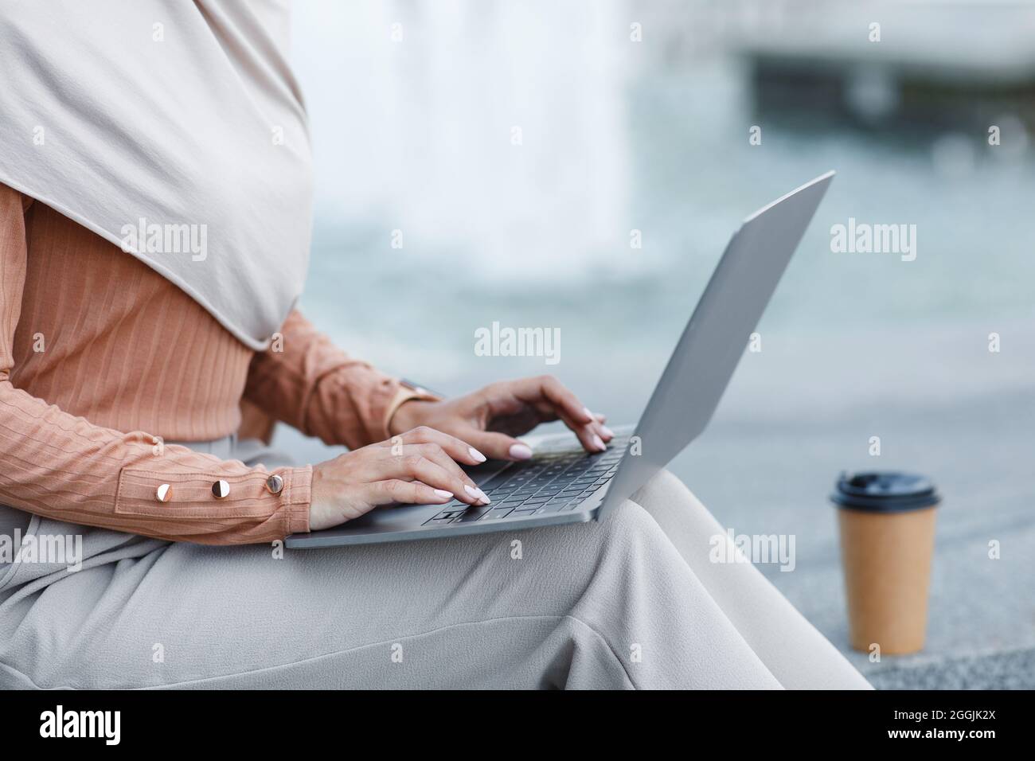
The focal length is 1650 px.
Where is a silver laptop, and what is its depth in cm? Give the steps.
Location: (638, 445)
Opposite edges: (287, 544), (829, 180)
Apparent size = sqrt((829 - 287)^2 + (544 - 180)^2) = 653 px
True size: about 38.5 cm
Distance = focal length * true size / apparent size = 1650 * 38.5 / 653 = 97.3 cm
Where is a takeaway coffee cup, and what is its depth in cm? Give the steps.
Location: (886, 556)
Opposite edges: (884, 471), (888, 653)
Apparent size = sqrt((888 - 884)^2 + (653 - 471)^2) = 182 px
True size: about 17.1 cm
Distance = focal length * true size / apparent size = 1650 * 17.1 / 182 = 155.0 cm
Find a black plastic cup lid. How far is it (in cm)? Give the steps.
Location: (885, 492)
Opposite edges: (834, 491), (941, 495)
Apparent size = sqrt((941 - 834)^2 + (495 - 491)^2) = 107 px
True size: about 10.1 cm
Distance = focal length * true size / apparent size = 1650 * 10.1 / 107 = 155.7 cm
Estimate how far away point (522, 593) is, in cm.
94.4
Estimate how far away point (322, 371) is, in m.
1.231
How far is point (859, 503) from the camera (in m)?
1.555
